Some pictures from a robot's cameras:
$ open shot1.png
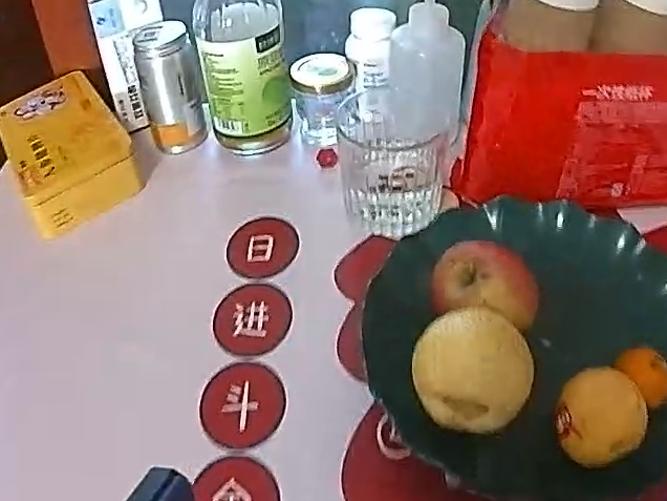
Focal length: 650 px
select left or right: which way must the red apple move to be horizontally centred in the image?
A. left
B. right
A. left
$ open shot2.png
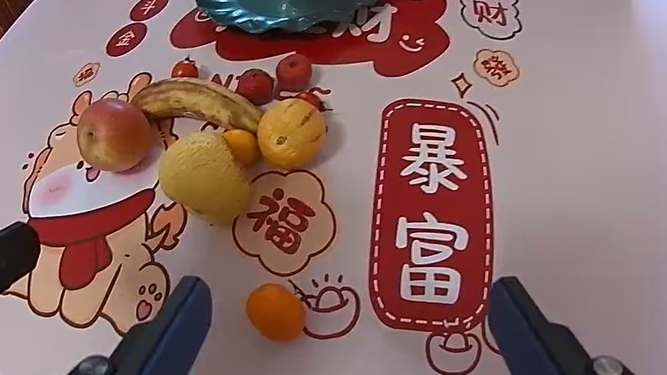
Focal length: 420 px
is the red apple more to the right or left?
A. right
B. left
B. left
